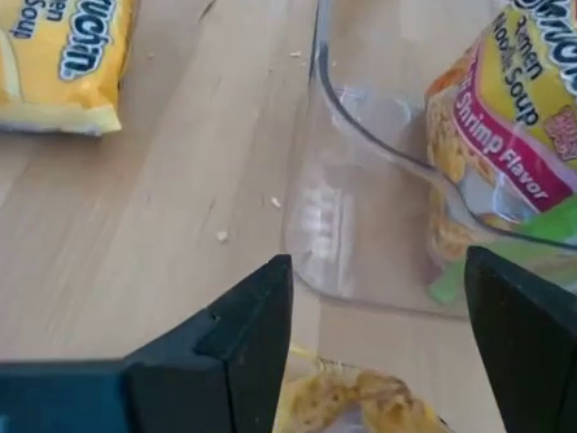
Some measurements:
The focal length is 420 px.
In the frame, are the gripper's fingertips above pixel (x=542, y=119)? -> no
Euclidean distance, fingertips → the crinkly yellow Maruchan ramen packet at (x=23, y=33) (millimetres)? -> 184
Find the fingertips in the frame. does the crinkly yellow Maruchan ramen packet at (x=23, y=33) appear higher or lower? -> higher
